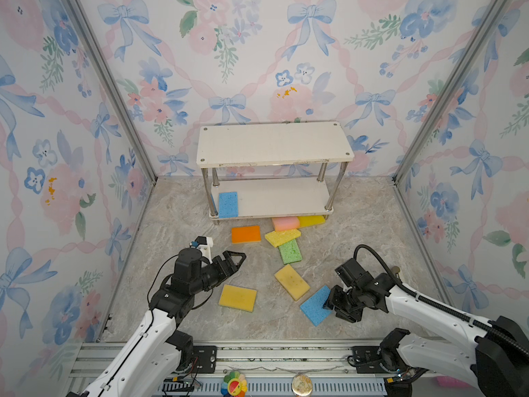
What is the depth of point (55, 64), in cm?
67.1
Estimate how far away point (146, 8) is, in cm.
75.1
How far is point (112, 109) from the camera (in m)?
0.948
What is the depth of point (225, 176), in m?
1.257
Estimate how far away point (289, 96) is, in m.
0.966
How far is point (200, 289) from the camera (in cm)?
66.5
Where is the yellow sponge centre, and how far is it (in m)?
(291, 281), 0.893 m
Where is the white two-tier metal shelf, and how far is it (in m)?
(296, 142), 0.856 m
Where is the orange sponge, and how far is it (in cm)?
(242, 234), 102.9 cm
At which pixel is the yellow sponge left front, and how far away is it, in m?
(243, 299), 0.856 m
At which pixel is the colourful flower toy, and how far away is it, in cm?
(235, 384), 70.3 cm
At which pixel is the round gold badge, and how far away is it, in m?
(302, 385), 0.712 m
